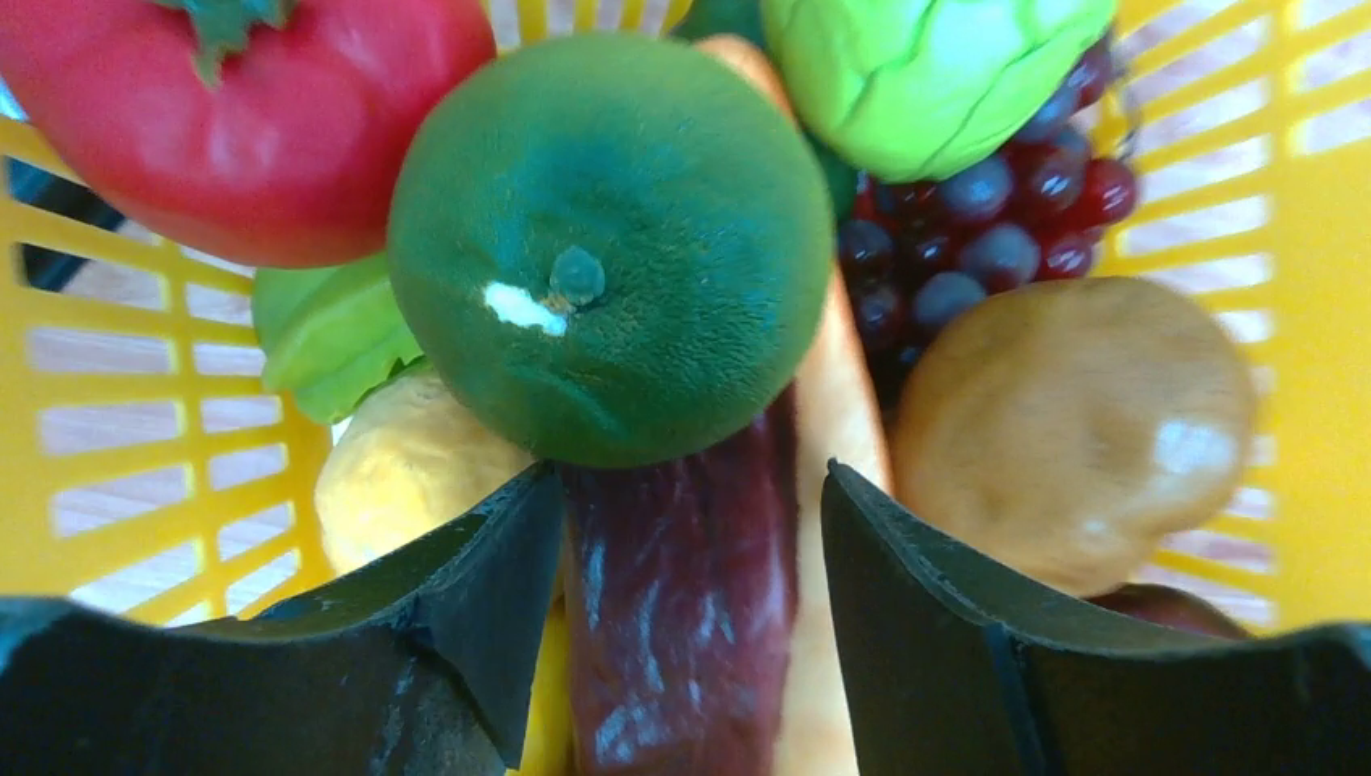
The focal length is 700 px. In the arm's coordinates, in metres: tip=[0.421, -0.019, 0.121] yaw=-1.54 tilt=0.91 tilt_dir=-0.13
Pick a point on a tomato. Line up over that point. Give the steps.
Tomato: at (240, 149)
Where the gripper would land: (691, 476)
Gap right in the picture: about -0.078 m
Gap up in the picture: about 0.054 m
Picture right, in the arm's axes = (cos(yaw), sin(yaw)) = (cos(-1.54), sin(-1.54)) = (0.031, -1.000)
Picture up, in the arm's axes = (-sin(yaw), cos(yaw)) = (1.000, 0.031)
Move = gap right * picture right + gap up * picture up = -0.078 * (0.031, -1.000) + 0.054 * (1.000, 0.031) = (0.052, 0.080) m
Goal = tip + move = (0.421, -0.019) + (0.052, 0.080) = (0.473, 0.061) m
Distance to move = sqrt(0.052^2 + 0.080^2) = 0.095 m
Lined up already (within 0.02 m)? 0.095 >= 0.02, so no
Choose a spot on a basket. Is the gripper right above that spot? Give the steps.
Basket: at (159, 526)
Where the gripper would land: (691, 476)
Gap right in the picture: about -0.112 m
Gap up in the picture: about -0.014 m
Picture right, in the arm's axes = (cos(yaw), sin(yaw)) = (cos(-1.54), sin(-1.54)) = (0.031, -1.000)
Picture up, in the arm's axes = (-sin(yaw), cos(yaw)) = (1.000, 0.031)
Move = gap right * picture right + gap up * picture up = -0.112 * (0.031, -1.000) + (-0.014) * (1.000, 0.031) = (-0.017, 0.112) m
Goal = tip + move = (0.421, -0.019) + (-0.017, 0.112) = (0.404, 0.093) m
Distance to move = sqrt((-0.017)^2 + 0.112^2) = 0.113 m
Lined up (within 0.02 m)? 0.113 >= 0.02, so no
